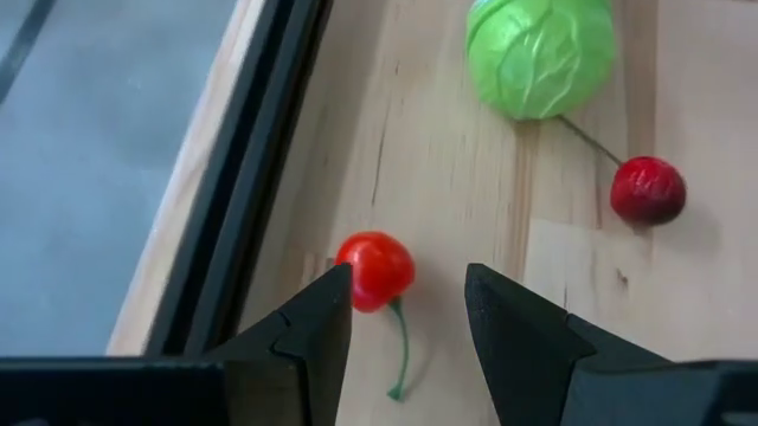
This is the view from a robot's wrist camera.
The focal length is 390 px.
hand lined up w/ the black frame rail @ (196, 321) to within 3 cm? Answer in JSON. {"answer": false}
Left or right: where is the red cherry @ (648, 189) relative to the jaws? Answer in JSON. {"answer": "right"}
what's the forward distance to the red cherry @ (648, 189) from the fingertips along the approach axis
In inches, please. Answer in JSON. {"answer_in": 0.9}
